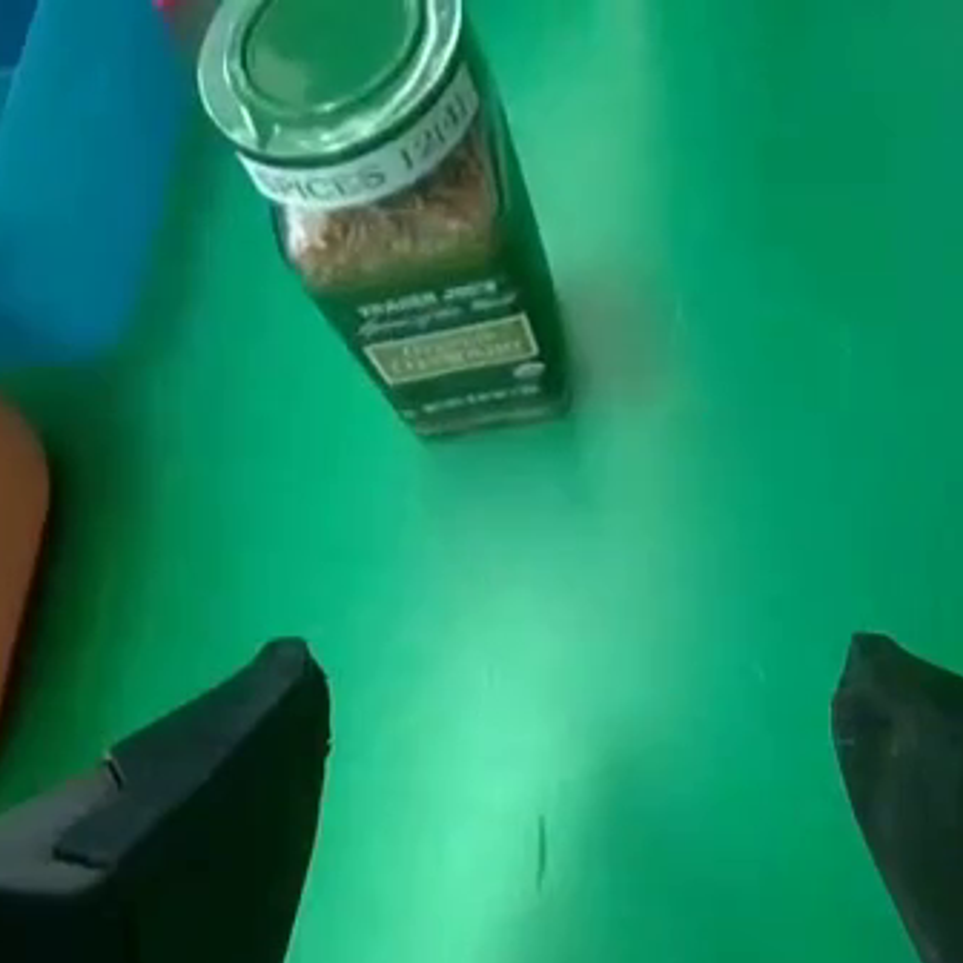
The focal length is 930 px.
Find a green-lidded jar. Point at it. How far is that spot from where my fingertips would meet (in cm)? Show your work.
Where the fingertips would meet: pixel (578, 688), depth ≈ 11.0 cm
Green-lidded jar: pixel (353, 110), depth ≈ 14.0 cm
Ahead = object depth - fingertip depth = 14.0 - 11.0 = 3.0 cm
Right of the fingertips ≈ -3.1 cm
Down from the fingertips ≈ -8.2 cm
Distance = √(ahead² + right² + down²) = √(3.0² + (-3.1)² + (-8.2)²) = 9.3 cm
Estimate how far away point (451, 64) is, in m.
0.141
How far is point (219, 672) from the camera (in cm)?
23.6
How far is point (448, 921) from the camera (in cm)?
20.7
